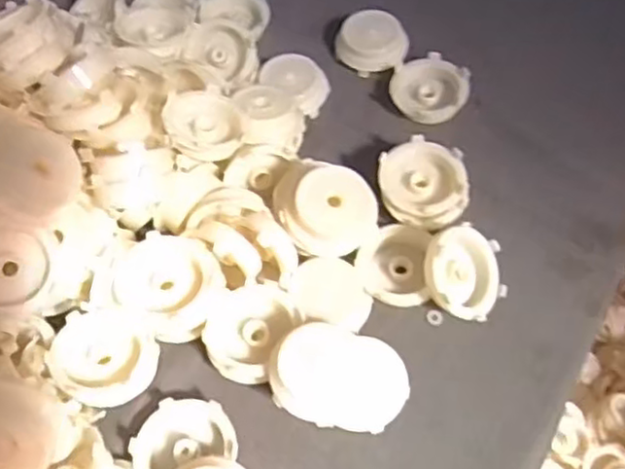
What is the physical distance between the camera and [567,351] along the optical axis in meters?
0.397

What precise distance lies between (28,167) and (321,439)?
216mm

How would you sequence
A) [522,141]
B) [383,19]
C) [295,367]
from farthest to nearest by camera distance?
[383,19], [522,141], [295,367]

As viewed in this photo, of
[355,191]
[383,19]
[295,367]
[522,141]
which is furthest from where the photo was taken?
[383,19]

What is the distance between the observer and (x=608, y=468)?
0.740 metres

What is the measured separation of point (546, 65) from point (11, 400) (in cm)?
40.7

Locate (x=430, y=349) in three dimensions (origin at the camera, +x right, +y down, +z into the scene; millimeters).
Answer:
(70, 69, 407)

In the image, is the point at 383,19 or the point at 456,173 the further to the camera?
the point at 383,19

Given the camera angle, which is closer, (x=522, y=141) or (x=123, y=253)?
(x=123, y=253)

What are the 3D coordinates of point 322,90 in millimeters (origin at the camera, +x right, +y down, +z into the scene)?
(7, -105, 503)

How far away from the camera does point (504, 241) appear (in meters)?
0.435

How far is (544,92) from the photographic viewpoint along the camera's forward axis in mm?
485

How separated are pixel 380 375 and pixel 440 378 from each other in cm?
3.9

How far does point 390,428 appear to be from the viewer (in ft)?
1.265

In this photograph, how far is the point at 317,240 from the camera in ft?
1.316

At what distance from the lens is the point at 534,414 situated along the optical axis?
0.385m

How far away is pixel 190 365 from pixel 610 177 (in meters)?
0.298

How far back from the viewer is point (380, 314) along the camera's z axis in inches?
16.32

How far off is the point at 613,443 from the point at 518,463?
46.6 cm

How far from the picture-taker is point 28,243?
1.252 feet

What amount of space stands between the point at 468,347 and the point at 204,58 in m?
0.277

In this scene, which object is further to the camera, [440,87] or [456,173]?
[440,87]

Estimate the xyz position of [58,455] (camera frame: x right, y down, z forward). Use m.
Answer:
(-0.128, 0.111, 0.348)
